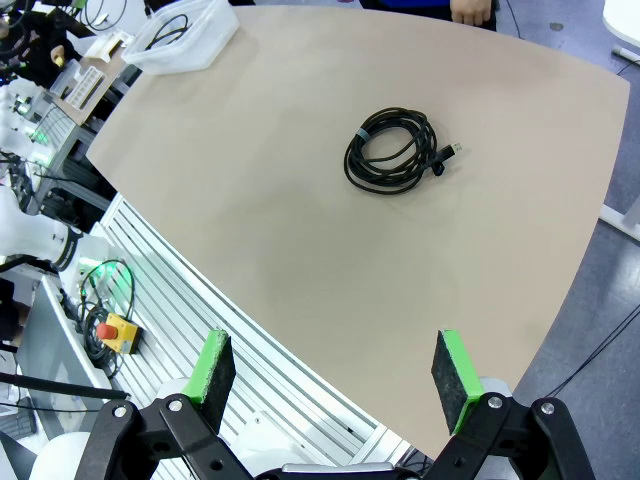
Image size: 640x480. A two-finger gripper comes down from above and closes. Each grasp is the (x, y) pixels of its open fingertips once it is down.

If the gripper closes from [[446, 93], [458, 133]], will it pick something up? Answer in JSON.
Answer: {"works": false, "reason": "misses"}

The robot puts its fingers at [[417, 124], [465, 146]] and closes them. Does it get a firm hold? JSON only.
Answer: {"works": false, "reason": "finger_hits_object"}

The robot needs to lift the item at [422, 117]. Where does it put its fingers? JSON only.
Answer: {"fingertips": [[391, 151], [449, 173]]}

